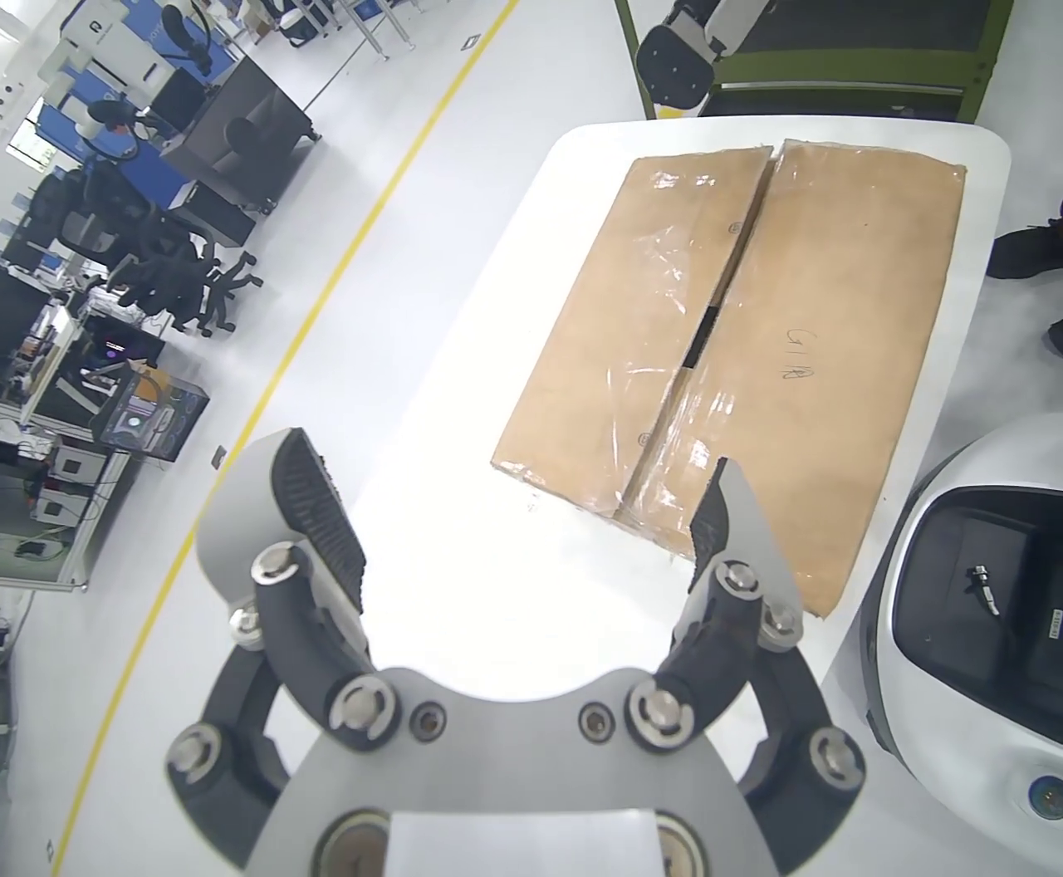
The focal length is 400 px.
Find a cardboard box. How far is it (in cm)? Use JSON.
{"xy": [799, 384], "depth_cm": 23.7}
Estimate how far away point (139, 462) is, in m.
2.73
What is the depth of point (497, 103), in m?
1.98
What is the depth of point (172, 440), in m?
2.40
